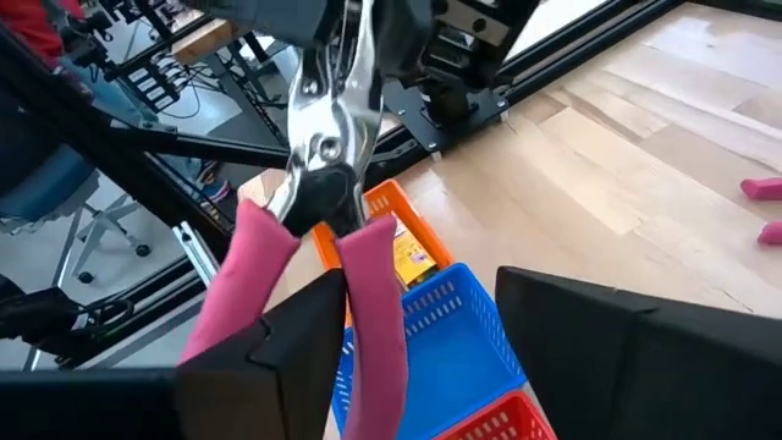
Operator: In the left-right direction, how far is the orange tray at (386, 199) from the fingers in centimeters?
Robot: 1.4cm left.
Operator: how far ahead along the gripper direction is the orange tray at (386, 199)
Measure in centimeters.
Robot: Around 34.3cm.
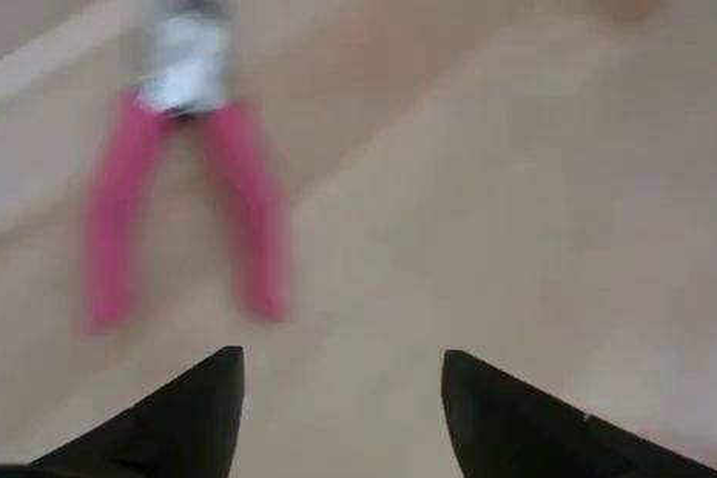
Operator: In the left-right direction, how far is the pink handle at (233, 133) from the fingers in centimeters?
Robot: 3.2cm left.
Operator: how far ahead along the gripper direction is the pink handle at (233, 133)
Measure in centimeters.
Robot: Around 8.6cm.
